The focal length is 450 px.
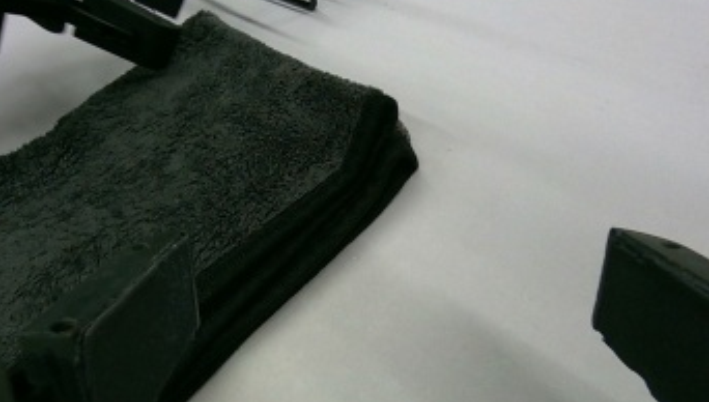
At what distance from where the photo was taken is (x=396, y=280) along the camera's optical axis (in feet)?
0.501

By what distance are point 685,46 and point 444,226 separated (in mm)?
141

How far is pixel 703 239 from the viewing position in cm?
14.3

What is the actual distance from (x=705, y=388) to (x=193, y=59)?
0.730 ft

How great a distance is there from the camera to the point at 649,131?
0.174 m

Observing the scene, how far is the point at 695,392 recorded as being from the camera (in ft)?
0.232

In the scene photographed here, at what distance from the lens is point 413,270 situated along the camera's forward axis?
0.506ft

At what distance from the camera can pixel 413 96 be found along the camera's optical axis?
8.22 inches

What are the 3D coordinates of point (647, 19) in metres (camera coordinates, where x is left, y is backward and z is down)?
(-0.138, -0.214, -0.085)

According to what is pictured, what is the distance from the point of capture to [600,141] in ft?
0.573

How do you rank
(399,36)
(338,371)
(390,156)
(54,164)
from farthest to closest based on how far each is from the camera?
(399,36) > (54,164) > (390,156) > (338,371)

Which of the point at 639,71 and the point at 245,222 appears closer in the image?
the point at 245,222

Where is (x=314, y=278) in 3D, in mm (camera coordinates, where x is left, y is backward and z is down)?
(14, -159, 28)

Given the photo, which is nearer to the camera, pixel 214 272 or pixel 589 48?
pixel 214 272

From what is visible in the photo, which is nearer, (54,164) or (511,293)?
(511,293)

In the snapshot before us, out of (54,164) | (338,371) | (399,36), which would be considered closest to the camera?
(338,371)

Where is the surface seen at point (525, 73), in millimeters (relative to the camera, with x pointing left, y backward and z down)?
(-78, -206, -58)

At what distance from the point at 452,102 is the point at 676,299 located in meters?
0.142

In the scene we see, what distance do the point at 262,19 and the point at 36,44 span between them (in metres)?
0.161

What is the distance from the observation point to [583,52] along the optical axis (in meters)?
0.208

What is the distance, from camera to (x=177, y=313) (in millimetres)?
81

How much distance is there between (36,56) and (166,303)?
0.298 m

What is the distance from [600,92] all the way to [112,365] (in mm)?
201
